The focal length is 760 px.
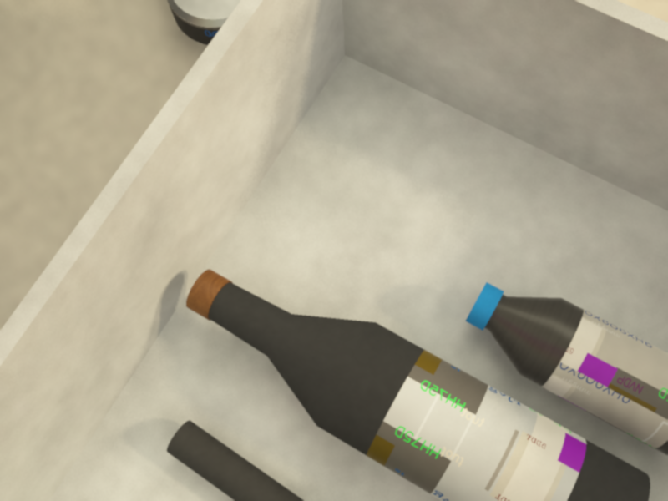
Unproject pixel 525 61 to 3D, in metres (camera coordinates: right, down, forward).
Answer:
(0.124, -0.123, 0.495)

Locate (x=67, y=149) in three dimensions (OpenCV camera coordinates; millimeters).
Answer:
(-209, -79, 598)

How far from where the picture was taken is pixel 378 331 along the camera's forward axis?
476 mm

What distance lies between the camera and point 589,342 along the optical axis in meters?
0.472

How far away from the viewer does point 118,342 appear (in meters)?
0.485

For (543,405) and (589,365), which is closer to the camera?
(589,365)

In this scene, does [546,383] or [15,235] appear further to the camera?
[15,235]

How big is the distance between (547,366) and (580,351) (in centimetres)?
2.2

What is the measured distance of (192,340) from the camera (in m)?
0.542

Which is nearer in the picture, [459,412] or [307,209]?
[459,412]

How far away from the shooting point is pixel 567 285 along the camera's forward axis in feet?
1.782

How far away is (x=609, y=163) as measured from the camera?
54.5 cm

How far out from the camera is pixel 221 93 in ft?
1.455

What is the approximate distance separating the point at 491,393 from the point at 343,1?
29.3 centimetres

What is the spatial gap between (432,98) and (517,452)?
11.25 inches

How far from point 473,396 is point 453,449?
34 mm

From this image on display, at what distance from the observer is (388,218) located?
565mm
